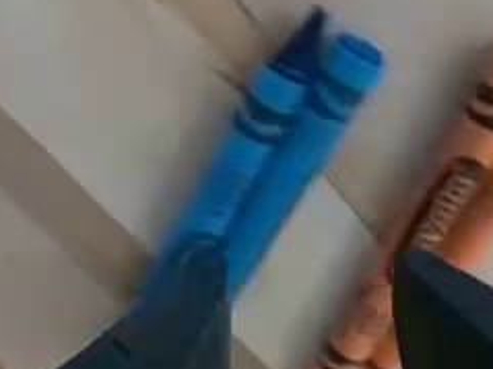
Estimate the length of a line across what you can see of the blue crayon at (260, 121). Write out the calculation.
True size ≈ 4.4 cm
Edge pixels: (196, 240), (320, 14)
Apparent size = sqrt((320 - 196)^2 + (240 - 14)^2) = 258 px
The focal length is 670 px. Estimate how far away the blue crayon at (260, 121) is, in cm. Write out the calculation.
Depth = focal length * true size / apparent size = 670 * 4.4 / 258 = 11.4 cm
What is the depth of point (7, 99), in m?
0.113
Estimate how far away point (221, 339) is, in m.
0.088
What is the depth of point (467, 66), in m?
0.113
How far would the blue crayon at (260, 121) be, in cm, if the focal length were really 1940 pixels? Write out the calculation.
Depth = focal length * true size / apparent size = 1940 * 4.4 / 258 = 33.1 cm
